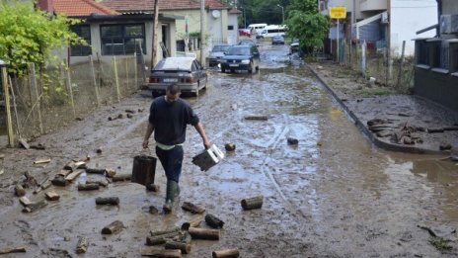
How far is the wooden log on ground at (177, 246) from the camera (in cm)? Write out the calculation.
Opposite edges: (165, 242), (190, 250)
Physical span ~ 27.3 cm
Apparent span = sqrt((190 - 165)**2 + (250 - 242)**2) = 26 px
Focal length ~ 590 px
Distance = focal length * physical span / apparent span = 590 * 27.3 / 26 = 619.5 cm
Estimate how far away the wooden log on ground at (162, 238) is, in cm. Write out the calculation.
Opposite edges: (145, 239), (180, 234)
Physical span ~ 38.0 cm
Apparent span = sqrt((180 - 145)**2 + (239 - 234)**2) = 35 px
Distance = focal length * physical span / apparent span = 590 * 38.0 / 35 = 640.6 cm
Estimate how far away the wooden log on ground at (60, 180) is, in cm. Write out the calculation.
Opposite edges: (51, 180), (69, 183)
Physical span ~ 27.8 cm
Apparent span = sqrt((69 - 51)**2 + (183 - 180)**2) = 18 px
Distance = focal length * physical span / apparent span = 590 * 27.8 / 18 = 911.2 cm
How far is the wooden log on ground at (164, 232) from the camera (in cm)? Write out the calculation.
Opposite edges: (149, 233), (180, 229)
Physical span ~ 34.5 cm
Apparent span = sqrt((180 - 149)**2 + (233 - 229)**2) = 31 px
Distance = focal length * physical span / apparent span = 590 * 34.5 / 31 = 656.6 cm
